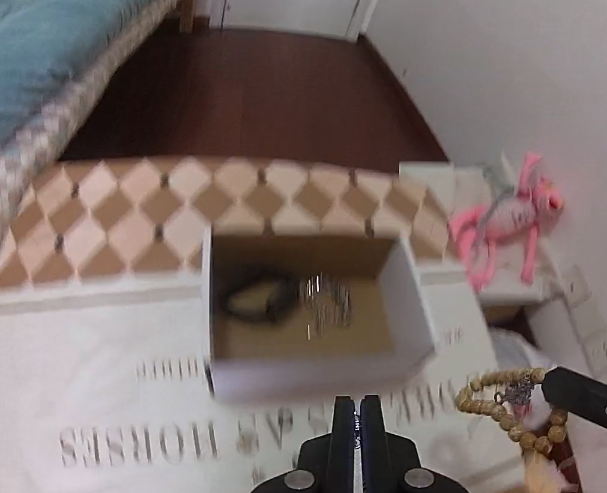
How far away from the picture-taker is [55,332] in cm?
28.7

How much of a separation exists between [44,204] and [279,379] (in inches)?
14.40

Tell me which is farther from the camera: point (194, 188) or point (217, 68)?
point (217, 68)

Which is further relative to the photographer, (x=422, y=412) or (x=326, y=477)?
(x=422, y=412)

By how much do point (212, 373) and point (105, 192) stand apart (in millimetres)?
289

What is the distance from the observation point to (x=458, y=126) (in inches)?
48.24

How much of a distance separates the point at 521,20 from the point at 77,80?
3.888 ft

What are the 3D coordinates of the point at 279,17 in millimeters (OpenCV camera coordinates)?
(-199, -1467, 2013)

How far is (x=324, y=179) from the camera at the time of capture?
1.572ft

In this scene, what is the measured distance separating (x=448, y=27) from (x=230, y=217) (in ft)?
4.513

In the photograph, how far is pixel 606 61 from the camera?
22.89 inches

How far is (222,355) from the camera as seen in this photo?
0.306 meters

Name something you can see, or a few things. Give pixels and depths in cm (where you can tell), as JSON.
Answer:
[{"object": "dark wooden floor", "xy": [255, 89], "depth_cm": 151.8}, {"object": "blue quilt", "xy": [9, 41]}]

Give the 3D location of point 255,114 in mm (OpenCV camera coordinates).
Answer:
(-197, -521, 1382)

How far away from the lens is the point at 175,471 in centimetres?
23.7

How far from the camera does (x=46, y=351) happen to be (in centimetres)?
27.4

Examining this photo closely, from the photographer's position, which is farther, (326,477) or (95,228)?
(95,228)

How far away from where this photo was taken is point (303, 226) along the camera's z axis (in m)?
0.420
